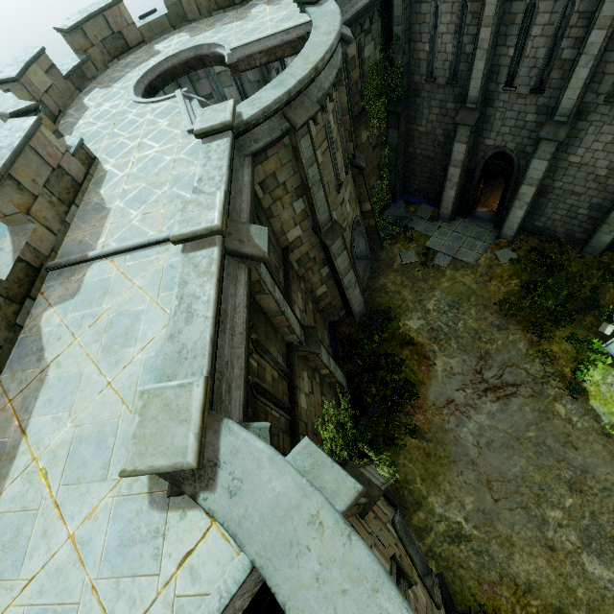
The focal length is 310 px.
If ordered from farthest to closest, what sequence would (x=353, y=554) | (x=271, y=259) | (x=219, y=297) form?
1. (x=271, y=259)
2. (x=219, y=297)
3. (x=353, y=554)

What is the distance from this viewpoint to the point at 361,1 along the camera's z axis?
1089 cm

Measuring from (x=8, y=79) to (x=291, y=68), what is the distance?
27.3ft

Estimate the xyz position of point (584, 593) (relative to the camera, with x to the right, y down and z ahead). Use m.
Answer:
(8.17, 8.42, 9.03)

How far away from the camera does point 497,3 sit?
9766mm

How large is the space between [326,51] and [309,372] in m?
9.01

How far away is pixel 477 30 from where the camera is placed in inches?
420

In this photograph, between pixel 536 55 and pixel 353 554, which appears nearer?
pixel 353 554

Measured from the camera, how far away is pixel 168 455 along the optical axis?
3207mm

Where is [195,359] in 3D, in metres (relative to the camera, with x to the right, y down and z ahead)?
(-1.46, 0.68, 4.00)

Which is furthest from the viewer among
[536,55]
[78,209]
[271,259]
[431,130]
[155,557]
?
[431,130]

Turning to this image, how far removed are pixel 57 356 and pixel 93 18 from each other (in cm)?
1317

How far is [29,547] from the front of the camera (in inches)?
137

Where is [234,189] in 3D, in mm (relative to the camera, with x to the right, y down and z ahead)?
(-1582, -2568, 6707)

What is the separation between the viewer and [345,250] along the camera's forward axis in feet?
40.1

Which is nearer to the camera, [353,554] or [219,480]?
[353,554]

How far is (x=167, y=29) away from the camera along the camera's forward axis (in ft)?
39.9

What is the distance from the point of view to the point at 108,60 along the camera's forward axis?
11.8 meters

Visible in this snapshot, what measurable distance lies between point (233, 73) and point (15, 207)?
25.3 feet

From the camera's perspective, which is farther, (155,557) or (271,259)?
(271,259)

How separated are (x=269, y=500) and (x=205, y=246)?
3.79 meters

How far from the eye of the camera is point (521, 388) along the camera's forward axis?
12047 mm

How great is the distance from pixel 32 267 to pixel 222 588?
6.25 meters
